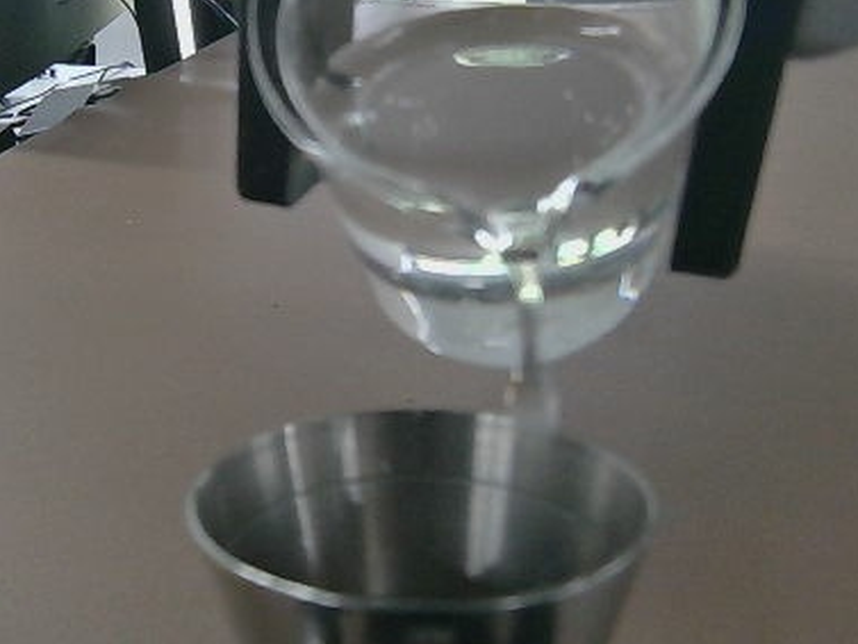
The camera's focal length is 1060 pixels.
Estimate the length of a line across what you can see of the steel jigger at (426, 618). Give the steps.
True size ≈ 4.2 cm
Opposite edges: (235, 618), (617, 618)
Size in the image = 617 - 235 = 382 px
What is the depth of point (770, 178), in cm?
71.8
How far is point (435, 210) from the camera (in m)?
0.128
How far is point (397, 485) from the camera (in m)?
0.132
